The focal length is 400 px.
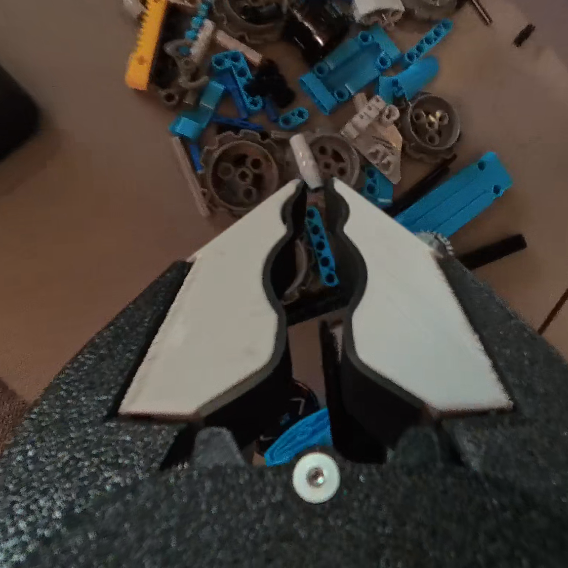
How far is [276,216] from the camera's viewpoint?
0.110m

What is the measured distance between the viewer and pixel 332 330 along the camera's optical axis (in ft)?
0.628

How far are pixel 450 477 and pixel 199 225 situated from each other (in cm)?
15.6

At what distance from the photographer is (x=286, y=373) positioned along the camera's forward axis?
8.3 centimetres

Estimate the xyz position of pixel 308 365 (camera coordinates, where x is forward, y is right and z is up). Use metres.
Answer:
(0.198, 0.013, -0.037)

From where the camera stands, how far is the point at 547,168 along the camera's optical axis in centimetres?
21.8

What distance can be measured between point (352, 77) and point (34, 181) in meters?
0.156

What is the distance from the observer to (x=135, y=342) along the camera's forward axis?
3.17 inches

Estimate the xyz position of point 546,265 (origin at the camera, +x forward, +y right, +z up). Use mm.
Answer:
(219, 153, 11)

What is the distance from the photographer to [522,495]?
52 millimetres

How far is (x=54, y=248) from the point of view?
0.179 metres

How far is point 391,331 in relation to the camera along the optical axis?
0.078m

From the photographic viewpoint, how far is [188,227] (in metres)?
0.187

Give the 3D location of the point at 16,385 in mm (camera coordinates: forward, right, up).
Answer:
(178, -105, -38)
